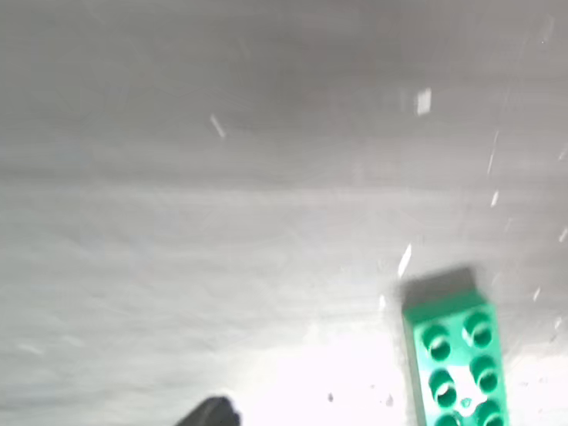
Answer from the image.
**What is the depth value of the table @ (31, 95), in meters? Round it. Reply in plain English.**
The camera sees the table @ (31, 95) at a depth of 0.19 m.

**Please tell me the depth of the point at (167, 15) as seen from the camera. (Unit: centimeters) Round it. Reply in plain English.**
The distance between the lens and the point at (167, 15) is 18 cm.

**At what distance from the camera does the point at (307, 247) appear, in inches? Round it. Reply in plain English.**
In camera coordinates, the point at (307, 247) has a depth of 8 in.

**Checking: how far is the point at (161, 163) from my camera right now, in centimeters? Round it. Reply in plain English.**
The camera sees the point at (161, 163) at a depth of 19 cm.

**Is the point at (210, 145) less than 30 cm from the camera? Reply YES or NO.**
YES.

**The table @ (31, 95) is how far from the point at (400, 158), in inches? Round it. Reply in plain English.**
A straight line from the point at (400, 158) to the table @ (31, 95) would be 5 in long.

